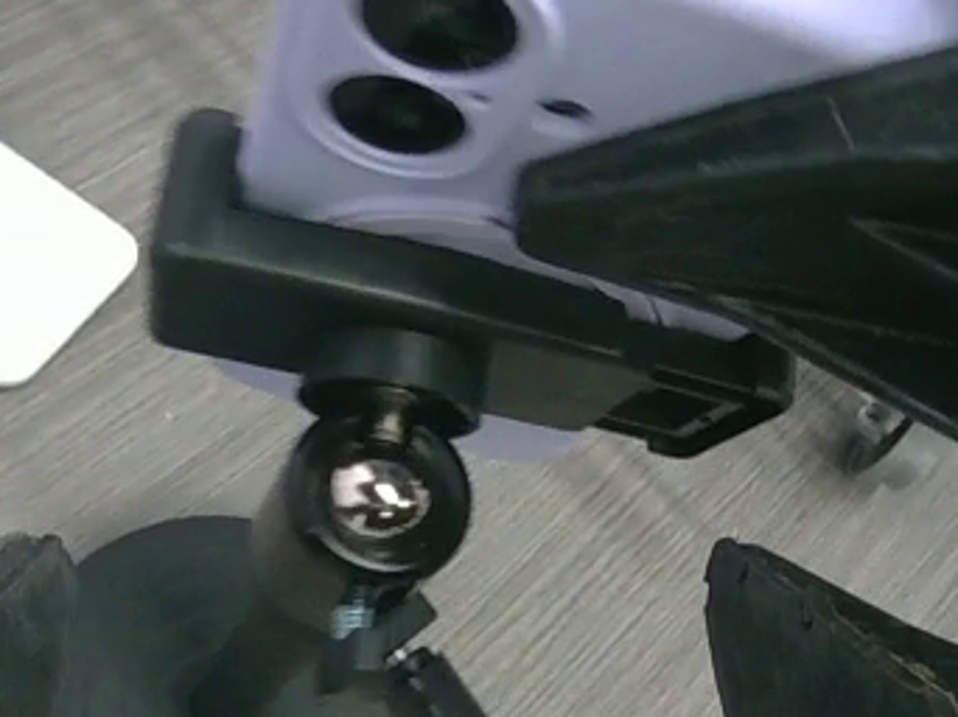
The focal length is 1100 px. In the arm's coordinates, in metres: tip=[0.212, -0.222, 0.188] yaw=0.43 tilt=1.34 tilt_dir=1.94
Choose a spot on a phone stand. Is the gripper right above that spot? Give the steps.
Phone stand: at (256, 698)
Where the gripper would land: (386, 566)
Error right in the image ≈ 0.000 m
Error up in the image ≈ 0.012 m (measured in the arm's xy plane; from this camera angle, the point appears below the landing spot)
Image right, in the arm's axes = (cos(yaw), sin(yaw)) = (cos(0.43), sin(0.43)) = (0.909, 0.417)
Image up, in the arm's axes = (-sin(yaw), cos(yaw)) = (-0.417, 0.909)
Move = error right × image right + error up × image up = 0.000 × (0.909, 0.417) + 0.012 × (-0.417, 0.909) = (-0.005, 0.011) m
Goal = tip + move = (0.212, -0.222) + (-0.005, 0.011) = (0.207, -0.211) m
Length of the move = √((-0.005)² + 0.011²) = 0.012 m
Lined up (within 0.02 m)? 0.012 < 0.02, so yes
